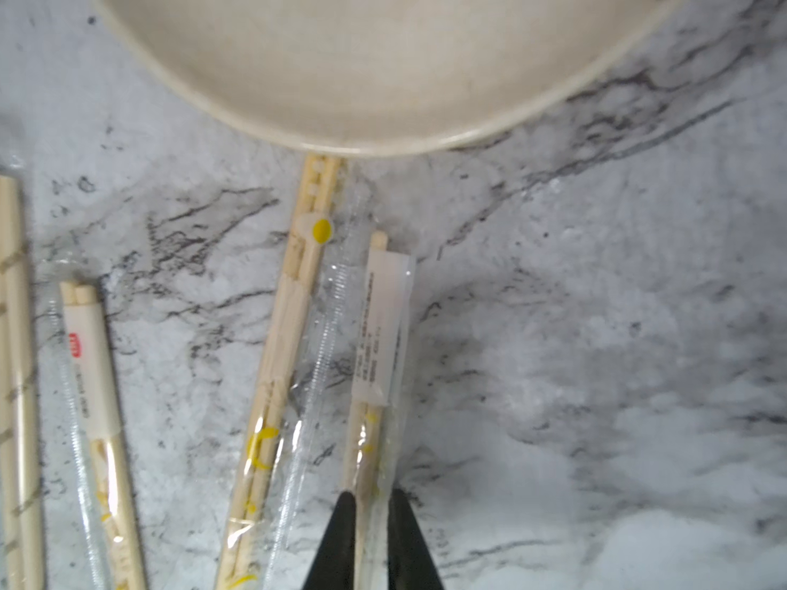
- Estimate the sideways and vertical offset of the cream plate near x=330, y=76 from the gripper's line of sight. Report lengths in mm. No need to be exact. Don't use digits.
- left: eleven millimetres and up: ninety-seven millimetres
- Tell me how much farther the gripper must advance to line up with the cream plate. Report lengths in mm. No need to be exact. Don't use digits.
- forty-one millimetres
